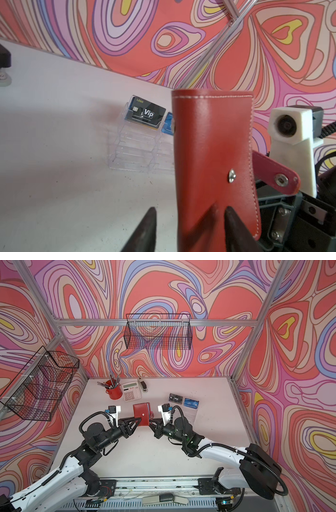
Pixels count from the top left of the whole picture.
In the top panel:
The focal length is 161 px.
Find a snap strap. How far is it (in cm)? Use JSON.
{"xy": [275, 175], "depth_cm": 12.6}
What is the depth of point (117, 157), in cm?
37.5
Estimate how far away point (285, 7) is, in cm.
66.9
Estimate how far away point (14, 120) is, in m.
0.283
